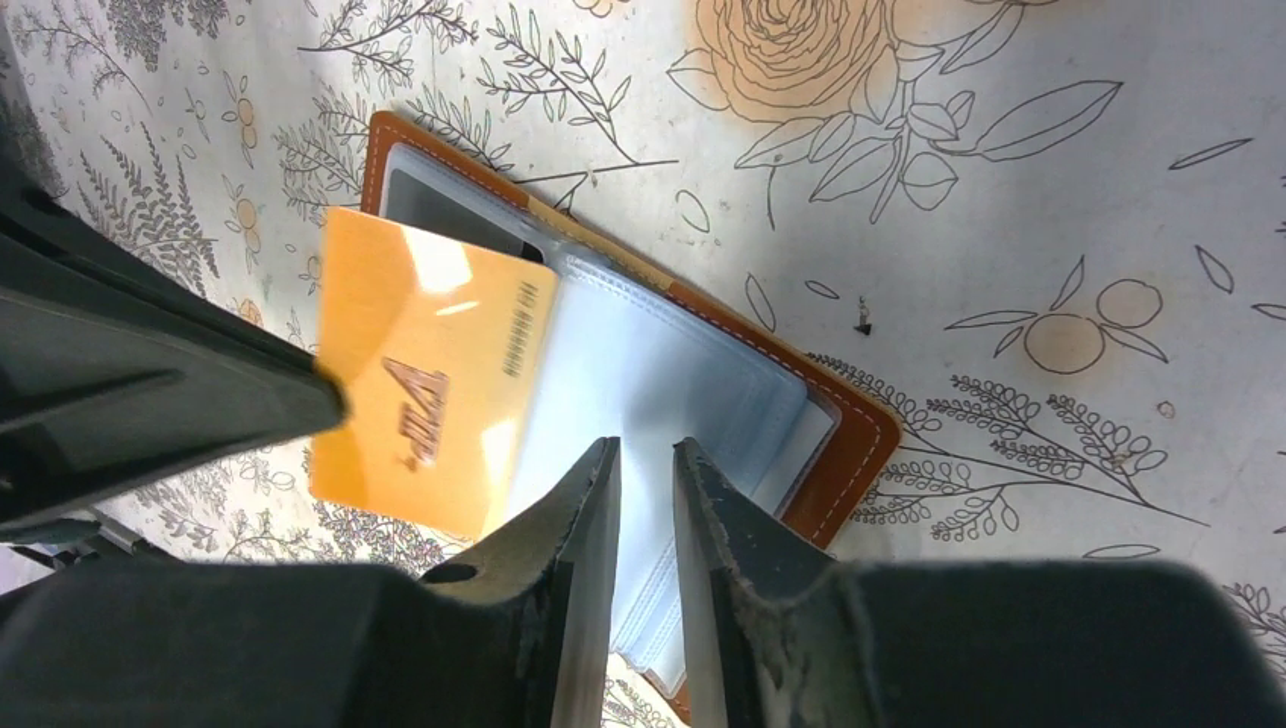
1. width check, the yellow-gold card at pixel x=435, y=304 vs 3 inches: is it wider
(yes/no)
No
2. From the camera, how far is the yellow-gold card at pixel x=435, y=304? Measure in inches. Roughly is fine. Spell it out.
Six inches
